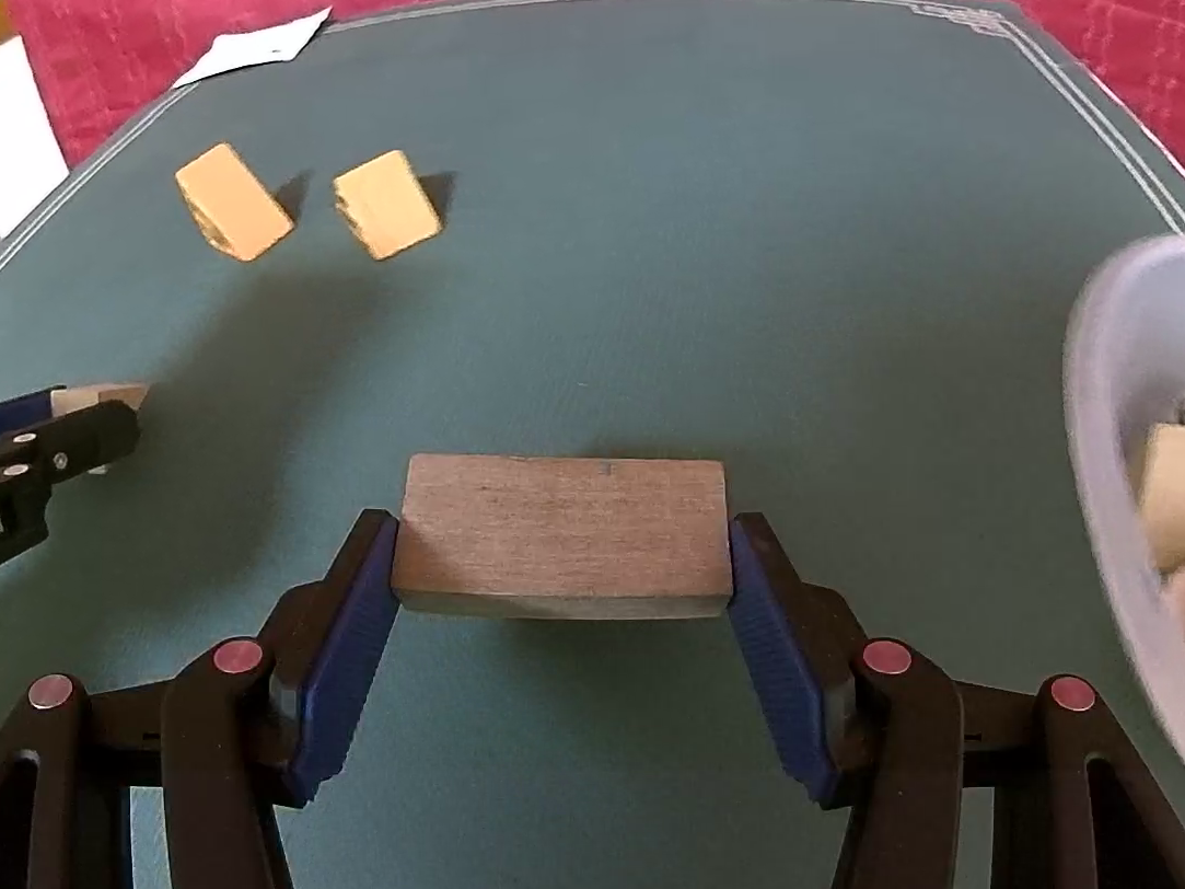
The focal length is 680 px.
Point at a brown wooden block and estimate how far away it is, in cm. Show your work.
Pixel: (511, 537)
Endpoints: (561, 618), (564, 459)
Span in pixels = sqrt((564 - 561)^2 + (618 - 459)^2) = 159 px
Physical span: about 2.9 cm
Distance from the camera = focal length * physical span / span in pixels = 680 * 2.9 / 159 = 12.4 cm
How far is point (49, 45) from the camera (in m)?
0.679
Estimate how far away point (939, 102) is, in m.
0.313
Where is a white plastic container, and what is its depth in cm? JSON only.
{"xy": [1131, 310], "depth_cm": 15.3}
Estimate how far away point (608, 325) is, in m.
0.222
